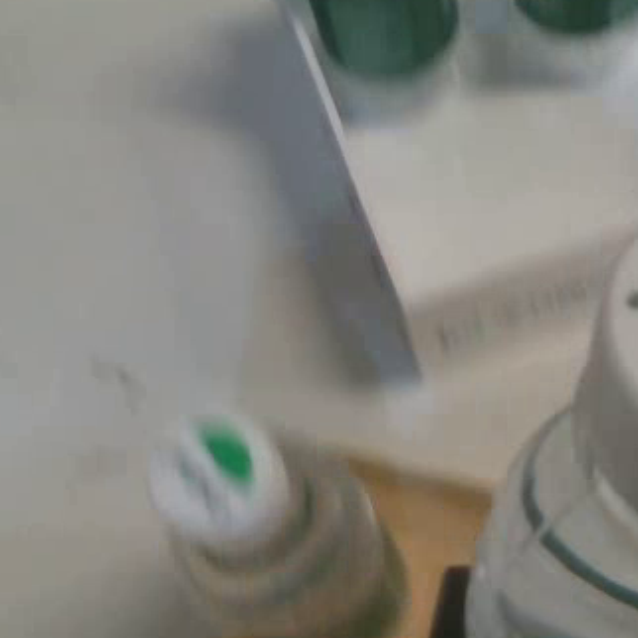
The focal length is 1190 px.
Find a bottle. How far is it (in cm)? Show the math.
Location: (290, 563)
Edge pixels: (187, 583), (361, 490)
Apparent size = √((361 − 187)² + (583 − 490)²) = 197 px
True size ≈ 5.6 cm
Distance = focal length × true size ÷ apparent size = 1190 × 5.6 ÷ 197 = 33.8 cm
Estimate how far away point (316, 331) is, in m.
0.511
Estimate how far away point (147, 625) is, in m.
0.475
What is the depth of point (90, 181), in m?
0.546
